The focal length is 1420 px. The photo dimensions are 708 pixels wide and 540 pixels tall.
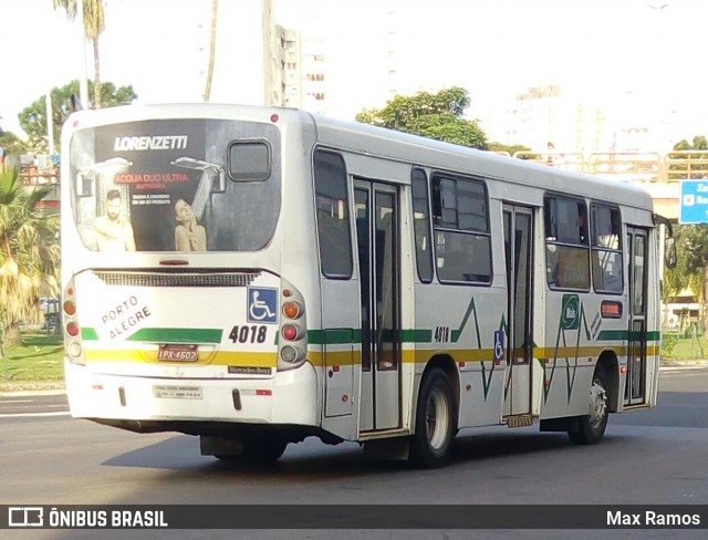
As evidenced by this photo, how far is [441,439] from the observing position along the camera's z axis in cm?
1419

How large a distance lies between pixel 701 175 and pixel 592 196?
33.2m

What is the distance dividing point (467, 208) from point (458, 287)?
34.9 inches

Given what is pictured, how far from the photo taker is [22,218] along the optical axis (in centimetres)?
3912

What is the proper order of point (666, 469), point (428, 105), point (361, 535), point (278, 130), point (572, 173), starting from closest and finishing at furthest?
point (361, 535)
point (278, 130)
point (666, 469)
point (572, 173)
point (428, 105)

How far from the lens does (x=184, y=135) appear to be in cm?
1223

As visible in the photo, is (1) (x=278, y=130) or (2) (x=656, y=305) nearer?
(1) (x=278, y=130)

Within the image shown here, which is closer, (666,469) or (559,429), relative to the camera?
(666,469)

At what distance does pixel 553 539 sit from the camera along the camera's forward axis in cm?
980

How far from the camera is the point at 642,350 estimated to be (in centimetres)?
1925

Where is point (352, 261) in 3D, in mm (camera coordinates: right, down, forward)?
(-15, -74, 12703)

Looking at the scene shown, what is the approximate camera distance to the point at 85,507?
10.7m

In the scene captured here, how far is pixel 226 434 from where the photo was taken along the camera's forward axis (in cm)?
1245

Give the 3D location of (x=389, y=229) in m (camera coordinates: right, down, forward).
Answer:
(0.34, -0.39, 13.54)

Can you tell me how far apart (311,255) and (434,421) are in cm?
299

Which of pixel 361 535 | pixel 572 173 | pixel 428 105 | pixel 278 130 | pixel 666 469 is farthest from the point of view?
pixel 428 105

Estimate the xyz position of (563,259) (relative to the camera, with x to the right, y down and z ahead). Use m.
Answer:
(2.50, -0.13, 16.91)

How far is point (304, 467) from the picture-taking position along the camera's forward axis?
1412 centimetres

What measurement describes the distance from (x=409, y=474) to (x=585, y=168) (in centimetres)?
3209

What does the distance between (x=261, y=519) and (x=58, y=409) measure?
13.7 m

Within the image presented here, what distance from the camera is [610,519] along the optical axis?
10766 millimetres

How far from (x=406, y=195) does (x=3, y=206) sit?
88.7ft

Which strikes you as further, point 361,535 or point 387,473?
point 387,473
